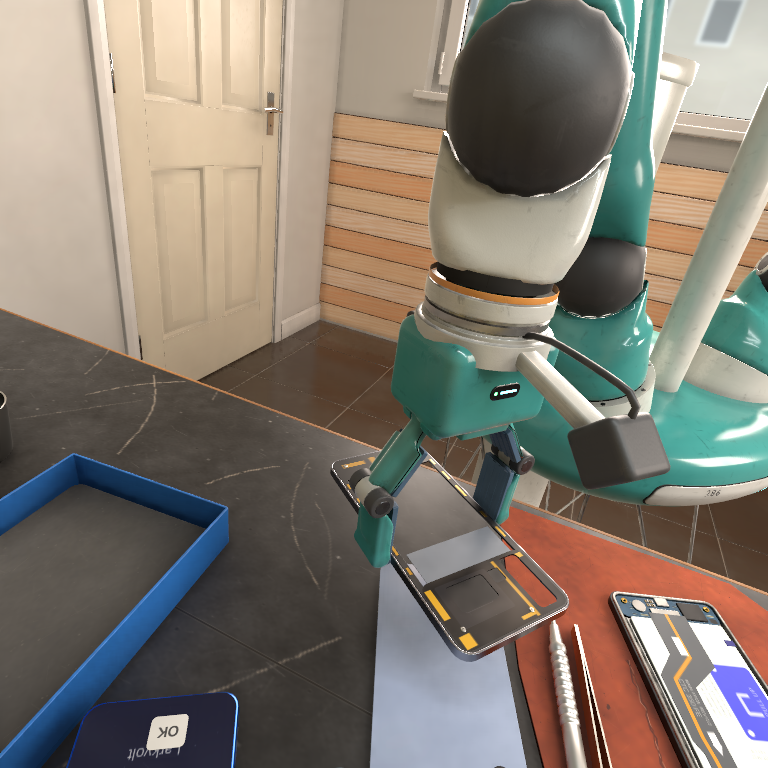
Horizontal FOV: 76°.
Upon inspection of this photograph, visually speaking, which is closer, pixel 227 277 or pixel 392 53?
pixel 227 277

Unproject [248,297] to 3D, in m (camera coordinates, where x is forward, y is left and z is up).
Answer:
(2.169, 0.600, 0.383)

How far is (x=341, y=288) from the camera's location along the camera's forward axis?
105.49 inches

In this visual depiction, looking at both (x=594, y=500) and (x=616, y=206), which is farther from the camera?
(x=594, y=500)

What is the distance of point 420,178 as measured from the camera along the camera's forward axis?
2287 mm

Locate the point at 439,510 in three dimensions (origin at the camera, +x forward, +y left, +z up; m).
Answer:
(0.399, -0.045, -0.103)

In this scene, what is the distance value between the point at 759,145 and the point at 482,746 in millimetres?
671

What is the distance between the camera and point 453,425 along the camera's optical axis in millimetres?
234

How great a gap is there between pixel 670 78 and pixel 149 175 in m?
1.41

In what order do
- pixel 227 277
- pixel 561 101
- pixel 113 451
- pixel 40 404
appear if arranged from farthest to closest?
pixel 227 277
pixel 40 404
pixel 113 451
pixel 561 101

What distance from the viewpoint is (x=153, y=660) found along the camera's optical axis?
0.26 meters

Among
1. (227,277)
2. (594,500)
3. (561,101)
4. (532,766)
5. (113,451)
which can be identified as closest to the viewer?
(561,101)

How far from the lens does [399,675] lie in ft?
0.89

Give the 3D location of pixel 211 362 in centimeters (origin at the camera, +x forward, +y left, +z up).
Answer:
(205.6, 72.4, 9.0)

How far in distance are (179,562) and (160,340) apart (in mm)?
1641

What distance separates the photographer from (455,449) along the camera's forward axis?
72.39 inches

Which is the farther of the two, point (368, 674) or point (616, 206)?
point (616, 206)

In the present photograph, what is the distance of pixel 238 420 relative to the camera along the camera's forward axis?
0.47 meters

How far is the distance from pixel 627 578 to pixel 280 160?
2.11 metres

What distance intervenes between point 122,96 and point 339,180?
4.013 ft

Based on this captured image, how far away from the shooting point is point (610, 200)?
18.59 inches

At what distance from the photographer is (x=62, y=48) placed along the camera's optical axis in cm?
117.7

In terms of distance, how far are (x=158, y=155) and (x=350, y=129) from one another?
109.7 centimetres
